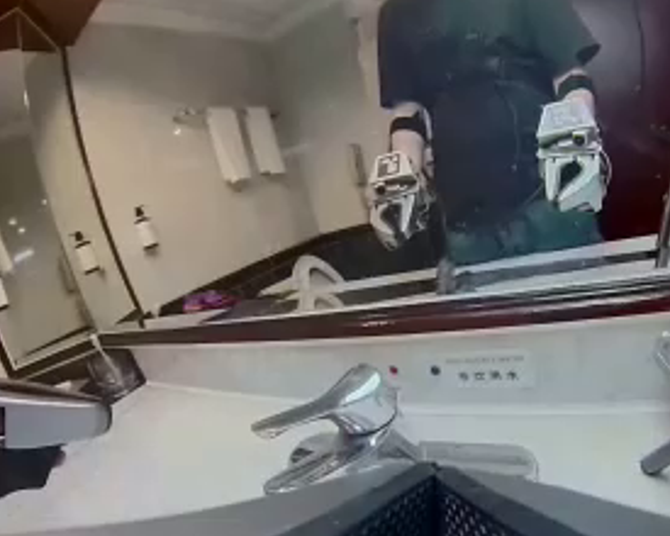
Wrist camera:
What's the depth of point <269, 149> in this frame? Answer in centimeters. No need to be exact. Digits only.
191
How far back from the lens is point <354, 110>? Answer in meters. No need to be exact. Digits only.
1.88
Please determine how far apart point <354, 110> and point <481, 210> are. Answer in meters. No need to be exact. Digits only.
1.28
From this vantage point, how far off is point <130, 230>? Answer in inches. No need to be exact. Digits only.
57
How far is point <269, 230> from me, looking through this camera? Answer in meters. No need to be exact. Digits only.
1.95
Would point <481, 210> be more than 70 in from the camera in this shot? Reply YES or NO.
NO.
